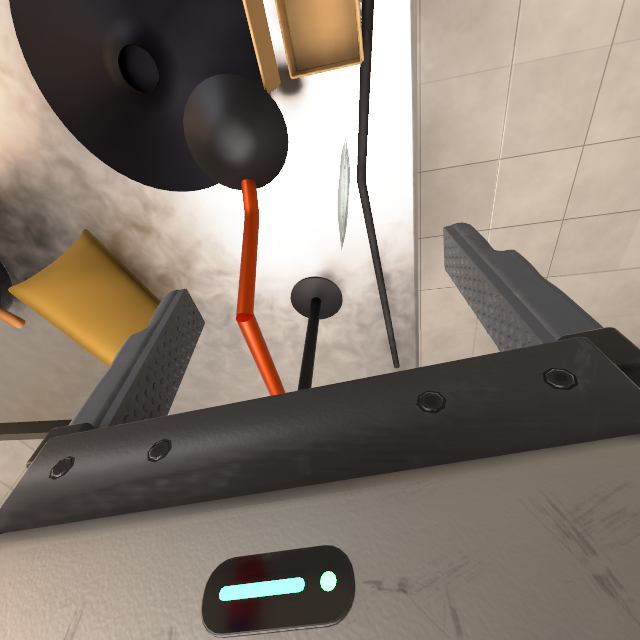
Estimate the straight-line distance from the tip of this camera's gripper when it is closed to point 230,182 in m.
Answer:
0.33

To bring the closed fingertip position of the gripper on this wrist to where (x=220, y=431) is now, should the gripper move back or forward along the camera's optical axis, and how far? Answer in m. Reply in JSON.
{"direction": "back", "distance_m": 0.087}

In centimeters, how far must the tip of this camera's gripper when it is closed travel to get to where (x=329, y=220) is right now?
55.1

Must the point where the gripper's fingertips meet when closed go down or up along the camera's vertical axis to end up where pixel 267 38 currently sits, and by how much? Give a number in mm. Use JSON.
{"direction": "up", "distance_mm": 305}

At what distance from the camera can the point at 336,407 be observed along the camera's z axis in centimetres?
6.3

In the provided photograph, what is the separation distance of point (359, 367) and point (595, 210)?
1.31 metres

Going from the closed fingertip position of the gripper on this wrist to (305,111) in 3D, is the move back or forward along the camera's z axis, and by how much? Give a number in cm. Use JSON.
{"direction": "forward", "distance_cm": 40.4}

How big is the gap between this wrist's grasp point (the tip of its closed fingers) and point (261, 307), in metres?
0.69

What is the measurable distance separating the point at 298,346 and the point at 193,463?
85.1 centimetres

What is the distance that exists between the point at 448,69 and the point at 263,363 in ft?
4.27

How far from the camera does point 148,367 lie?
11.5cm

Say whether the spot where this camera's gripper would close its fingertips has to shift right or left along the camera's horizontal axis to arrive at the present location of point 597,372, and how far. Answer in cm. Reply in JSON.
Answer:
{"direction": "right", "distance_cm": 4.7}

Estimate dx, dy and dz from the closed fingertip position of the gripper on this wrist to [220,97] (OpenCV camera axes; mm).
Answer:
(-100, -212, 206)

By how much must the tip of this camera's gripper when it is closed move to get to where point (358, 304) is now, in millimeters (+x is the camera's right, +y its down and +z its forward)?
(92, -18, 652)

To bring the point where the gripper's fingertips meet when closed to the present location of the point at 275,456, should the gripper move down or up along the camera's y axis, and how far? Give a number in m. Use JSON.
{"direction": "down", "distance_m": 0.041}

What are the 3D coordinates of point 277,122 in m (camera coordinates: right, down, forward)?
(-0.046, -0.215, 0.376)

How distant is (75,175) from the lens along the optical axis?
0.65m

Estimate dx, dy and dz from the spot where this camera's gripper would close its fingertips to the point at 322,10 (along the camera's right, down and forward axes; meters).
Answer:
(0.006, -0.404, 0.321)

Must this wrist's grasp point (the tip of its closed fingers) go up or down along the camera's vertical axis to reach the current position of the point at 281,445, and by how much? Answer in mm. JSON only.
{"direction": "down", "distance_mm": 40}

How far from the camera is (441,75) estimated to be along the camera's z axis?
1197mm
